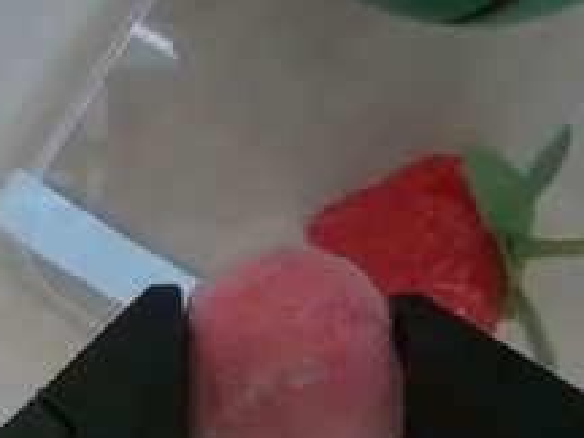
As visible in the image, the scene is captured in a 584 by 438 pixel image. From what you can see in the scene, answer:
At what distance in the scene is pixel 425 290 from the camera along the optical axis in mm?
145

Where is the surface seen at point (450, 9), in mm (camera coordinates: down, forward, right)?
(-27, 114, 20)

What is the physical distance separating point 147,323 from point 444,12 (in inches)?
2.20

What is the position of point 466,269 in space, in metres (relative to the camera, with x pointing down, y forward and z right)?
(0.008, 0.143, 0.027)

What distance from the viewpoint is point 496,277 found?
0.145m

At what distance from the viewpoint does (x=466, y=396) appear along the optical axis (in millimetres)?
82

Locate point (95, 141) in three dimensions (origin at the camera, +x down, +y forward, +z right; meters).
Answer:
(-0.014, 0.157, -0.036)

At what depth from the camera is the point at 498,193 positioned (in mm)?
154

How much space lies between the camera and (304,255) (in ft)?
0.323

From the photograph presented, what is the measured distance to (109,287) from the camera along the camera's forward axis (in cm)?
16.4

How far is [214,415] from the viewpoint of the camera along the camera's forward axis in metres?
0.091

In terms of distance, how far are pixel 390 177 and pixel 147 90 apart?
0.046 m

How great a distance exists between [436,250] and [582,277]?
46mm

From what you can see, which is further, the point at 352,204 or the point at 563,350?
the point at 563,350

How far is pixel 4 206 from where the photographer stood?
0.518ft

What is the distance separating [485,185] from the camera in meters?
0.152

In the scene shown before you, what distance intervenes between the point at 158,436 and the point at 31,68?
95mm

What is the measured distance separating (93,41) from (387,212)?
0.195ft
